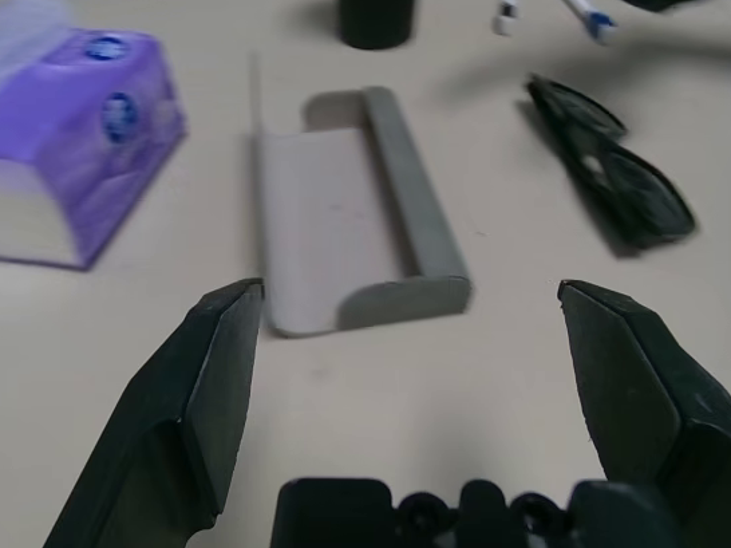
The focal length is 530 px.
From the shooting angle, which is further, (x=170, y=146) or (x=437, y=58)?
(x=437, y=58)

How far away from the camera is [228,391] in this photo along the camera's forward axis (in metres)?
0.098

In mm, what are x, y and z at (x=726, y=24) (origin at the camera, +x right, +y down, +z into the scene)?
(286, -198, 406)

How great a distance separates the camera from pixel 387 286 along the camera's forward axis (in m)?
0.206

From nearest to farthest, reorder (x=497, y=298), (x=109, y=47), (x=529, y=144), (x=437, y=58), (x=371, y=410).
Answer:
(x=371, y=410) → (x=497, y=298) → (x=109, y=47) → (x=529, y=144) → (x=437, y=58)

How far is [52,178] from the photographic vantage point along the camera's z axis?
21.7cm

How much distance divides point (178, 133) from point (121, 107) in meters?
0.054

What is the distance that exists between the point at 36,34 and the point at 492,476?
289 millimetres

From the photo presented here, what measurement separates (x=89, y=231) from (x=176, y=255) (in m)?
0.039

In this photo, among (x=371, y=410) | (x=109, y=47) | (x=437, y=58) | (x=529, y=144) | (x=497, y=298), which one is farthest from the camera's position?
(x=437, y=58)

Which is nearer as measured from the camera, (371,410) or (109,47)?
(371,410)

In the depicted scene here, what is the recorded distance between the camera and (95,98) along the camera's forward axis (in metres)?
0.240

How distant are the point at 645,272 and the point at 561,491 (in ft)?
0.373

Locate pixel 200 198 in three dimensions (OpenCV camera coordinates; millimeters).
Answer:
(-87, -40, 280)

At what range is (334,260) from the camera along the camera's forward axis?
246 millimetres

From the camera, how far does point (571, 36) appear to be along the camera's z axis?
0.401 meters

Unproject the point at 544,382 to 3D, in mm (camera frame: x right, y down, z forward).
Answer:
(68, 41, 199)

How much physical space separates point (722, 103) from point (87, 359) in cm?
38.6

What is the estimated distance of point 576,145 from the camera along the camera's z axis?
284 millimetres

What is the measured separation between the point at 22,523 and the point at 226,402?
0.420ft

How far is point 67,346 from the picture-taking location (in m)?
0.219

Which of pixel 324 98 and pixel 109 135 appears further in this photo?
pixel 324 98

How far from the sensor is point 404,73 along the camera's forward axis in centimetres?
36.7
